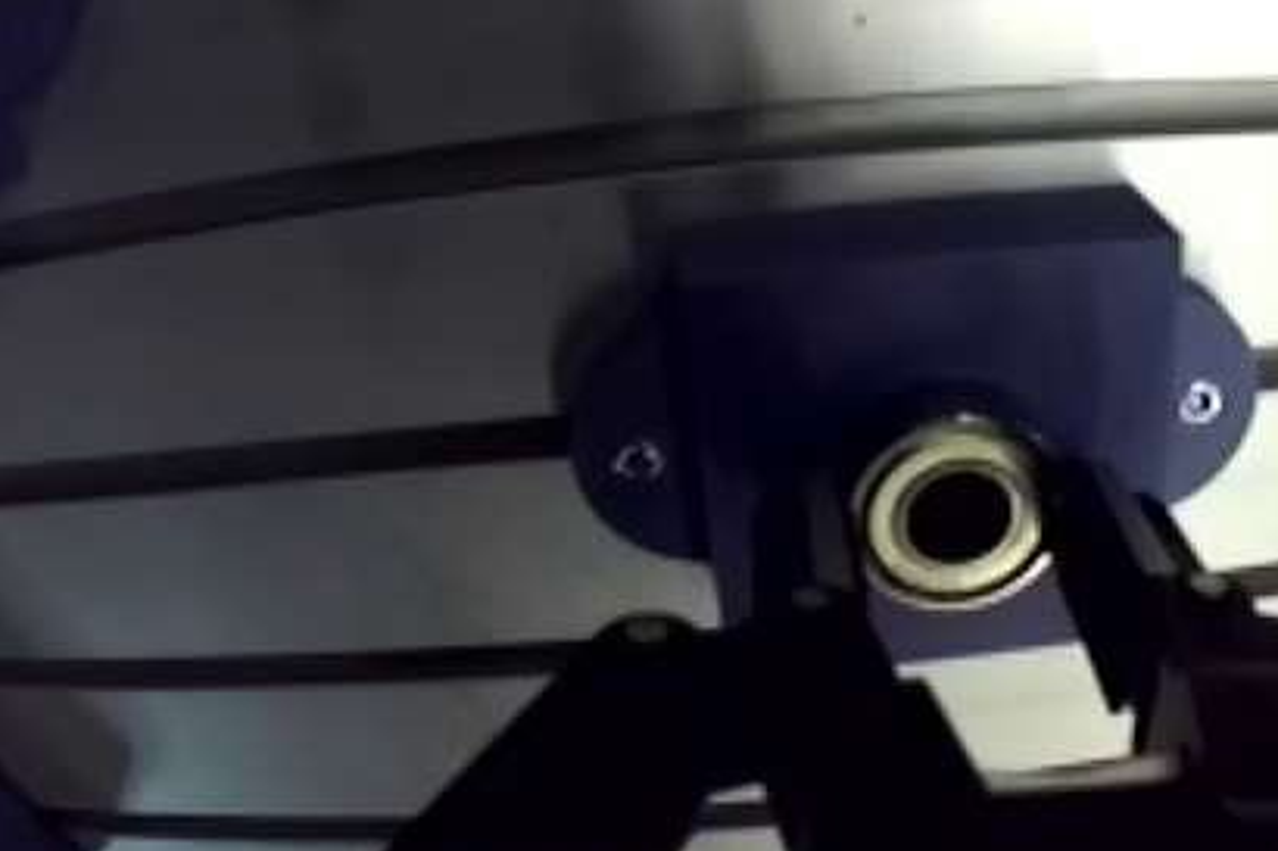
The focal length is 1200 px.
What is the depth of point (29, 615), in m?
0.23
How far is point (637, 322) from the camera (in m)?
0.19
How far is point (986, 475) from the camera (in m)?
0.18
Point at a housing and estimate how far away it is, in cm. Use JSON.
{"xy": [899, 310], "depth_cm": 17.3}
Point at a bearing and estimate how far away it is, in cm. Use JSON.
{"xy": [967, 509], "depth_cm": 18.3}
